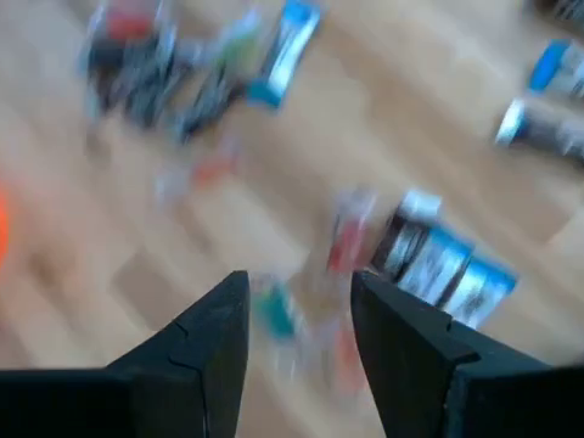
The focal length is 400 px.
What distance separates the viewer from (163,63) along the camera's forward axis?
331 millimetres

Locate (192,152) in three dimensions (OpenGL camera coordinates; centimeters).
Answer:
(-8.5, 5.6, -33.1)

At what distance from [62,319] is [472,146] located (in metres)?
0.358

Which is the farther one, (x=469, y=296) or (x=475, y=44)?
(x=475, y=44)

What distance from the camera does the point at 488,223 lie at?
305mm

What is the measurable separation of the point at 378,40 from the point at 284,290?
223 mm

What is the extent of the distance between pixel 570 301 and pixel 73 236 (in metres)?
0.388

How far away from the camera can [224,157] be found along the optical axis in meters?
0.328

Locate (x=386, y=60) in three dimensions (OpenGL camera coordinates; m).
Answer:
(0.078, 0.133, -0.334)

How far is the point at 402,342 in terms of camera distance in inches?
2.98

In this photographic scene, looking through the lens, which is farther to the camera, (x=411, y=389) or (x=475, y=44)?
(x=475, y=44)

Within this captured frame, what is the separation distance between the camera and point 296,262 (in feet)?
1.013

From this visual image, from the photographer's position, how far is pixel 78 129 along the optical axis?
0.342m

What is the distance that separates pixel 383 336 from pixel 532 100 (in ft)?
1.025

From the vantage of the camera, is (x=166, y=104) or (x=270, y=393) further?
(x=166, y=104)

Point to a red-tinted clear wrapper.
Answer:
(346, 243)

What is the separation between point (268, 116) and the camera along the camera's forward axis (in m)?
0.332

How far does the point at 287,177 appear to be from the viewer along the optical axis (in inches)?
12.66
